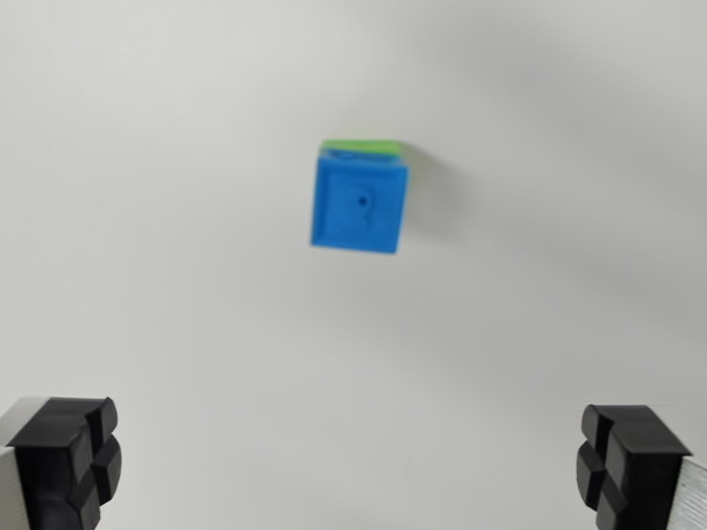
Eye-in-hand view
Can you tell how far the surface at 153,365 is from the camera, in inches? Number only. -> 19.5
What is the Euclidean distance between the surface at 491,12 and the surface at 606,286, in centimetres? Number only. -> 22.9
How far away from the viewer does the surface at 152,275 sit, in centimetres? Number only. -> 47.3
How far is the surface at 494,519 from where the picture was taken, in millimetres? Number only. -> 533
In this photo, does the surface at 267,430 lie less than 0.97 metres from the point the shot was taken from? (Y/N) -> Y
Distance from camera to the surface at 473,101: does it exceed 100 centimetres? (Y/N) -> N
